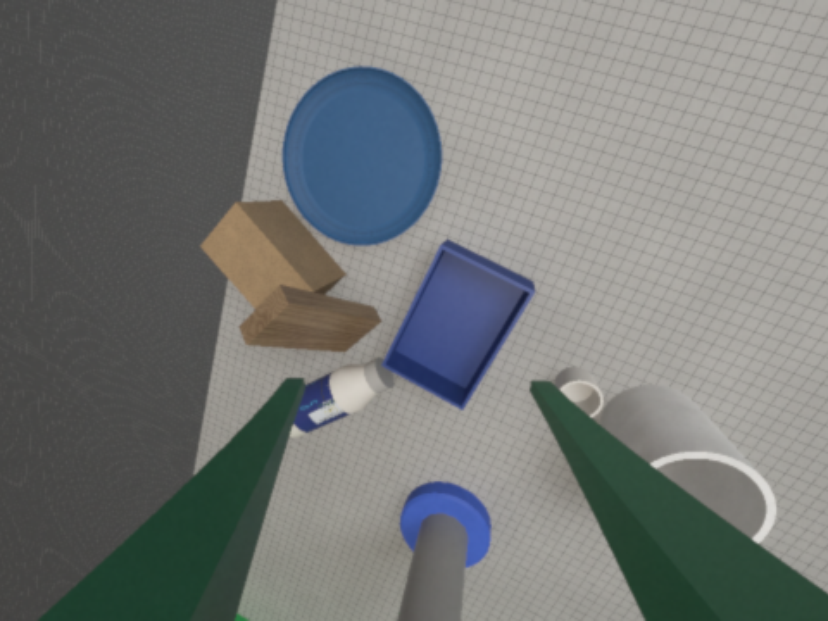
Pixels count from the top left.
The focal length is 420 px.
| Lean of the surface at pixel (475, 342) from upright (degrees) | 90 |
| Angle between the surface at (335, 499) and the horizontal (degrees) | 0 |
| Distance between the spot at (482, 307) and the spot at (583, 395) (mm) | 112 |
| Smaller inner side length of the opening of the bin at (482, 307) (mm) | 73 |
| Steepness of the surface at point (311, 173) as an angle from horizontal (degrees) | 1 |
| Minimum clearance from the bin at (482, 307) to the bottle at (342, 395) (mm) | 8 |
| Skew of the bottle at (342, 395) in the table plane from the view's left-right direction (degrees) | 30 |
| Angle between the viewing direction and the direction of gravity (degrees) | 20 |
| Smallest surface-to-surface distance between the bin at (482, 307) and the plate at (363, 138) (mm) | 28 |
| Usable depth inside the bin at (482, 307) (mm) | 34 |
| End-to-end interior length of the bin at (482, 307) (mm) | 111 |
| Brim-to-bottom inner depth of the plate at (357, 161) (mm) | 7 |
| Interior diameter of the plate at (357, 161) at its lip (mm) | 137 |
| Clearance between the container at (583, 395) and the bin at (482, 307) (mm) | 56 |
